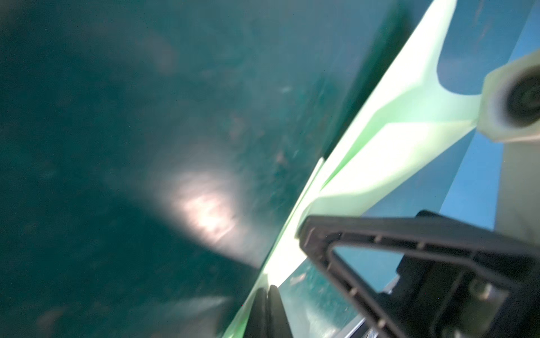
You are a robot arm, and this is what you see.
Input: What is the depth value of the surface at (x=325, y=144)?
Output: 8.9 cm
Input: Depth of the surface at (x=483, y=13) from the viewer?
Output: 15.2 cm
Input: Camera-to-surface at (x=117, y=72) range?
Output: 3.9 cm
